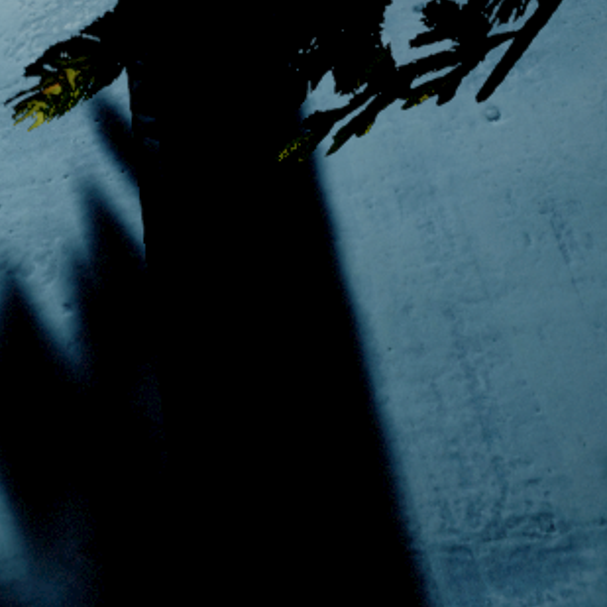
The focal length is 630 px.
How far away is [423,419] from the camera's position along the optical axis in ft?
5.42

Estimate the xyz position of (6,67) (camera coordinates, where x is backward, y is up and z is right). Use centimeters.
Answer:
(-159, 62, -78)

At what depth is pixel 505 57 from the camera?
1.43 metres

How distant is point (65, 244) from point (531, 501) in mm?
1227

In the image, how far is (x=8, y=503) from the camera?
109cm

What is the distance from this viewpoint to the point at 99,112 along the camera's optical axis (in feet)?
4.93

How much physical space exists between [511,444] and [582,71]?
1163 millimetres

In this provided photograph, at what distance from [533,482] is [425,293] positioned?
1.79ft

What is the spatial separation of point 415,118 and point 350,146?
8.2 inches

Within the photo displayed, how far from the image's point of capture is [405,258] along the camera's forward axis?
1.86 meters

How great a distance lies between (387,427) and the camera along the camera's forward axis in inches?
64.8

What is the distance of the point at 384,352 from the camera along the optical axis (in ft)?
5.70

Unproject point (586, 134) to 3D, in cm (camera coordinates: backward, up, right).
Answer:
(-200, 46, 77)

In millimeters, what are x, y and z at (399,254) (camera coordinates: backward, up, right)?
(-1864, 127, 252)

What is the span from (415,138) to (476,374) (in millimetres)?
759

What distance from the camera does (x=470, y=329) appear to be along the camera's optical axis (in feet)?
5.76

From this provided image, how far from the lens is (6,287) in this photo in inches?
51.3
